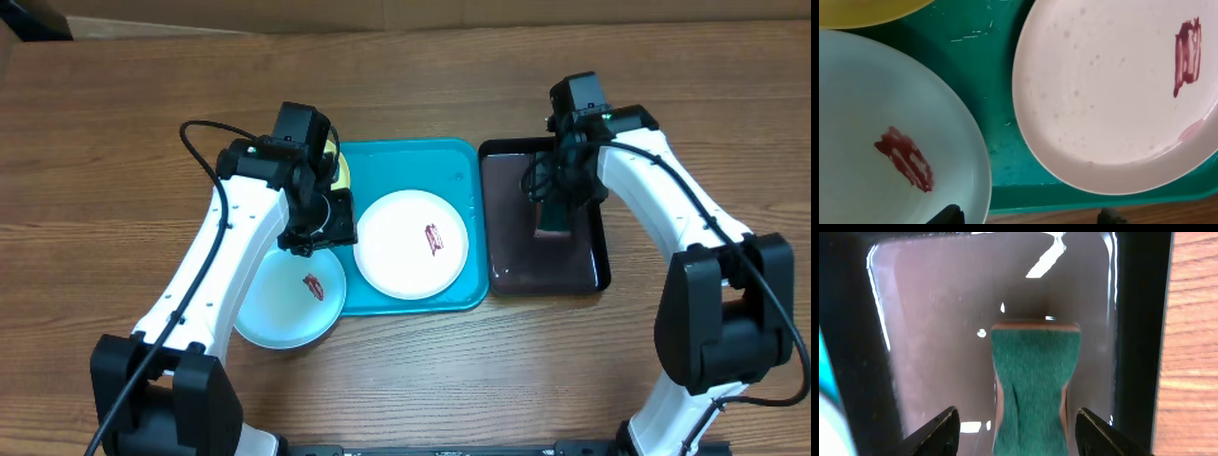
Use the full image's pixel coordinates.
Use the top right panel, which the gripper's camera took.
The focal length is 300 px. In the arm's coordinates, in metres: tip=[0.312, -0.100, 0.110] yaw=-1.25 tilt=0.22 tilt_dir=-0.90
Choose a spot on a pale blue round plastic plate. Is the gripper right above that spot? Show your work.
Pale blue round plastic plate: pixel (821, 170)
Going straight down, the gripper lands at: (994, 103)
Gap right in the picture ≈ -0.110 m
Gap up in the picture ≈ -0.034 m
Picture right, in the arm's axes = (cos(yaw), sin(yaw)) = (cos(-1.25), sin(-1.25)) = (0.315, -0.949)
Picture up, in the arm's axes = (-sin(yaw), cos(yaw)) = (0.949, 0.315)
Move = gap right × picture right + gap up × picture up = -0.110 × (0.315, -0.949) + (-0.034) × (0.949, 0.315) = (-0.067, 0.094) m
Goal = tip + move = (0.312, -0.100) + (-0.067, 0.094) = (0.245, -0.006) m
Length of the move = √((-0.067)² + 0.094²) = 0.115 m
Lined up (within 0.02 m)? 0.115 ≥ 0.02, so no
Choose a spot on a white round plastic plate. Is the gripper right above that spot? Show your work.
White round plastic plate: pixel (1120, 79)
Going straight down, the gripper lands at: (994, 103)
Gap right in the picture ≈ 0.089 m
Gap up in the picture ≈ 0.014 m
Picture right, in the arm's axes = (cos(yaw), sin(yaw)) = (cos(-1.25), sin(-1.25)) = (0.315, -0.949)
Picture up, in the arm's axes = (-sin(yaw), cos(yaw)) = (0.949, 0.315)
Move = gap right × picture right + gap up × picture up = 0.089 × (0.315, -0.949) + 0.014 × (0.949, 0.315) = (0.041, -0.080) m
Goal = tip + move = (0.312, -0.100) + (0.041, -0.080) = (0.353, -0.180) m
Length of the move = √(0.041² + (-0.080)²) = 0.090 m
Lined up (within 0.02 m)? 0.090 ≥ 0.02, so no
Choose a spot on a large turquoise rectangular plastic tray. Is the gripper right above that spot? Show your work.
Large turquoise rectangular plastic tray: pixel (1010, 174)
Going straight down, the gripper lands at: (994, 103)
Gap right in the picture ≈ 0.010 m
Gap up in the picture ≈ -0.060 m
Picture right, in the arm's axes = (cos(yaw), sin(yaw)) = (cos(-1.25), sin(-1.25)) = (0.315, -0.949)
Picture up, in the arm's axes = (-sin(yaw), cos(yaw)) = (0.949, 0.315)
Move = gap right × picture right + gap up × picture up = 0.010 × (0.315, -0.949) + (-0.060) × (0.949, 0.315) = (-0.054, -0.028) m
Goal = tip + move = (0.312, -0.100) + (-0.054, -0.028) = (0.258, -0.128) m
Length of the move = √((-0.054)² + (-0.028)²) = 0.061 m
Lined up (within 0.02 m)? 0.061 ≥ 0.02, so no
